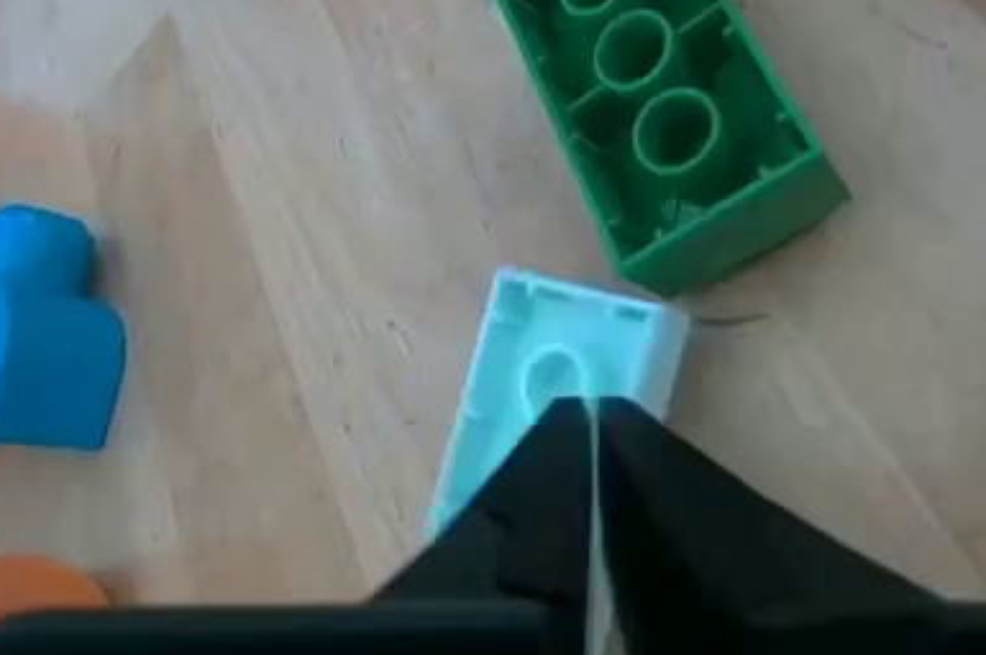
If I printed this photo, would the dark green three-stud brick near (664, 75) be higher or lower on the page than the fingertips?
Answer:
higher
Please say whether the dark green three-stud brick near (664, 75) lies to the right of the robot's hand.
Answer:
yes
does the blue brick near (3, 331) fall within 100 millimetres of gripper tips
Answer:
no
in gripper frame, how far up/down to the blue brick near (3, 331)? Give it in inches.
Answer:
down: 0.9 inches
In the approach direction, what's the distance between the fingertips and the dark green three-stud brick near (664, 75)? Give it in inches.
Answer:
around 1.1 inches
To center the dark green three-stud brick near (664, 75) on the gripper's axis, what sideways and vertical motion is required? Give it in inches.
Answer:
right: 0.5 inches, then up: 1.7 inches
